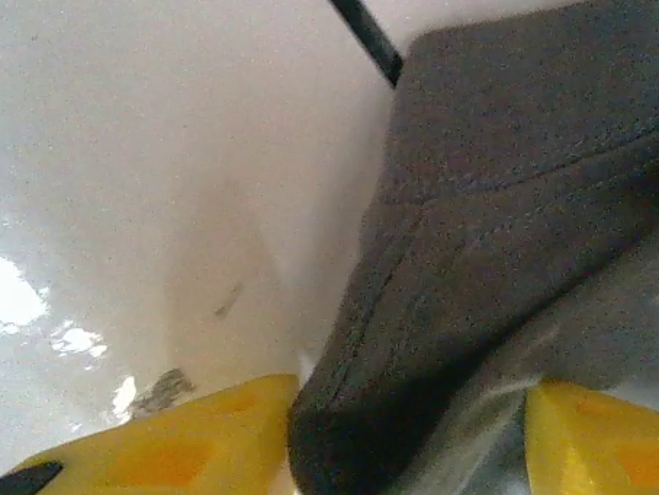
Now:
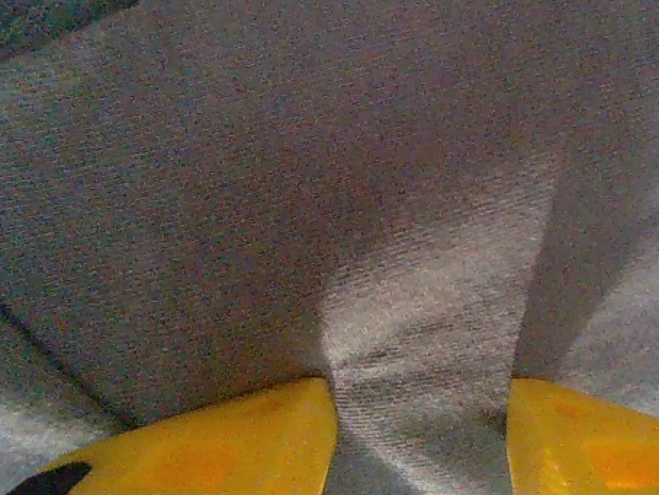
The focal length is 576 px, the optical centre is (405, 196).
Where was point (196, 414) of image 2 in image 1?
on the gripper
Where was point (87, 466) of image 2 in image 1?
on the gripper
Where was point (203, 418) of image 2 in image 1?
on the gripper
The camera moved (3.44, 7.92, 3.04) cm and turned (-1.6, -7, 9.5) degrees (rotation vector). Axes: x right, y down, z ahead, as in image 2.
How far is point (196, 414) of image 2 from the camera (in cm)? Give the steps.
In image 1: it moves with the camera, so can't triangulate
Depth ≈ 7.6 cm
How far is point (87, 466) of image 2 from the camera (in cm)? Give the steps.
In image 1: it moves with the camera, so can't triangulate
Depth ≈ 6.4 cm
